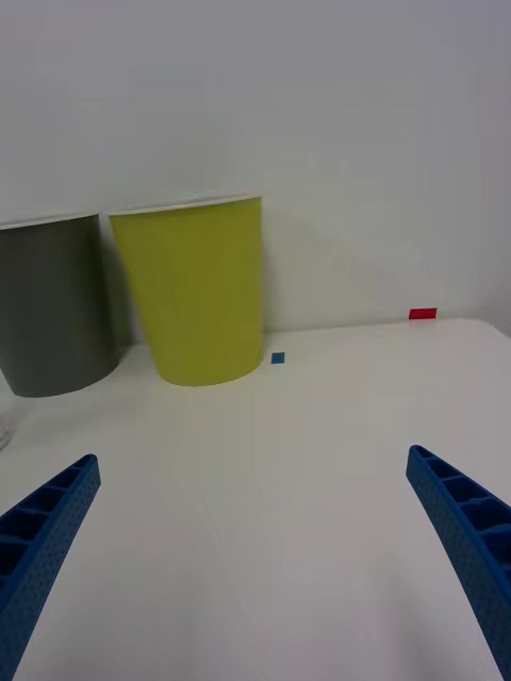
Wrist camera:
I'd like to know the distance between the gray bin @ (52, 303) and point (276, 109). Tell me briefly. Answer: About 39.5 cm apart.
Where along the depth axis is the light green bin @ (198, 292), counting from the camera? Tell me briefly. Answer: Depth: 49.7 cm.
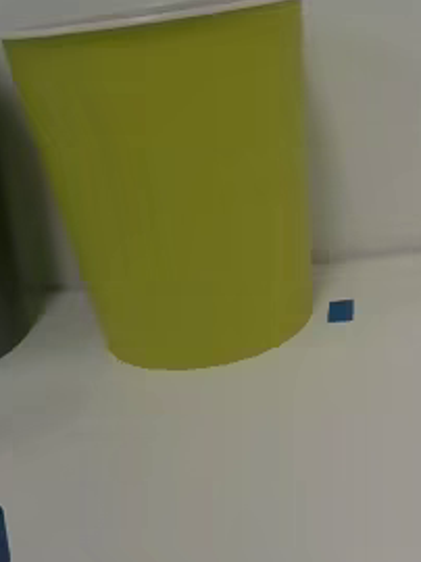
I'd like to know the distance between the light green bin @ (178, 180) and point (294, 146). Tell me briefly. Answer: About 9.0 cm apart.
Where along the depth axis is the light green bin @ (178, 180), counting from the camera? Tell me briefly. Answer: Depth: 50.3 cm.
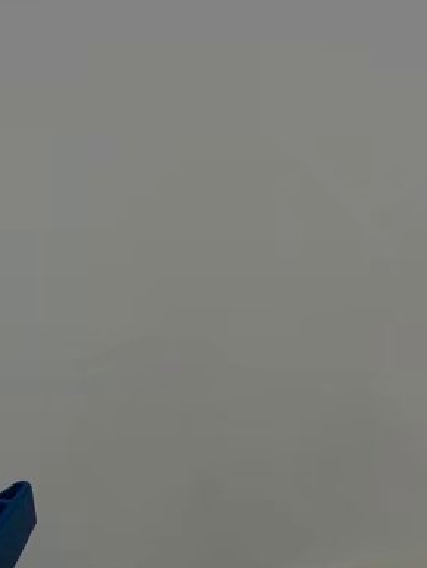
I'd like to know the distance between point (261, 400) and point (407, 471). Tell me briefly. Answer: About 8.2 cm apart.
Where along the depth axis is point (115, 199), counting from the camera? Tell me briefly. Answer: Depth: 28.8 cm.
